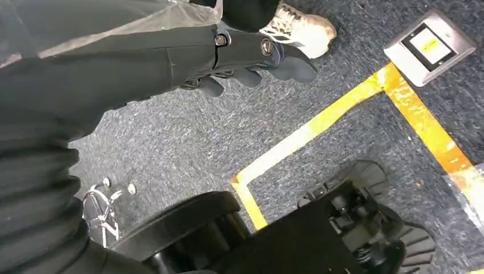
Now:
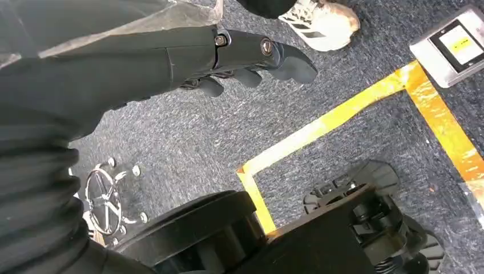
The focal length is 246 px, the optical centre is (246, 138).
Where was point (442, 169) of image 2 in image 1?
[426, 164]
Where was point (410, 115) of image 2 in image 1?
[390, 114]
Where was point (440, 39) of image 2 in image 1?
[410, 41]
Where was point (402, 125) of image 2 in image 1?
[384, 124]
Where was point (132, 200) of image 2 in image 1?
[129, 219]
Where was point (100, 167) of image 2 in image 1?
[95, 188]
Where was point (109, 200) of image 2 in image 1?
[105, 220]
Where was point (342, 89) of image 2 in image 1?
[325, 95]
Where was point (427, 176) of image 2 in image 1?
[412, 172]
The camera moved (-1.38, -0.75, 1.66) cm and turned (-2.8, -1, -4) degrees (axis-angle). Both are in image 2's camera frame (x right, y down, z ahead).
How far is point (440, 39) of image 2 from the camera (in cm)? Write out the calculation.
In image 1: (410, 41)
Lens distortion: small
With the camera's turn undone = (410, 41) rotated by (2.8, 1, 4) degrees = (427, 38)
Disparity in x = 427 - 440 = -13 px
Pixels from centre = 427 - 246 = 181 px
Depth = (focal length * move right - pixels from centre * move ahead) / disparity = (246 * (-1.38) - 181 * 1.66) / (-13) = (-339.48 - 300.46) / (-13) = -639.94 / (-13) = 49.2 cm
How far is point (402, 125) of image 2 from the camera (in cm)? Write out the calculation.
In image 1: (384, 124)
Lens distortion: small
With the camera's turn undone = (384, 124) rotated by (2.8, 1, 4) degrees = (391, 122)
Disparity in x = 391 - 402 = -11 px
Pixels from centre = 391 - 246 = 145 px
Depth = (focal length * move right - pixels from centre * move ahead) / disparity = (246 * (-1.38) - 145 * 1.66) / (-11) = (-339.48 - 240.7) / (-11) = -580.18 / (-11) = 52.7 cm
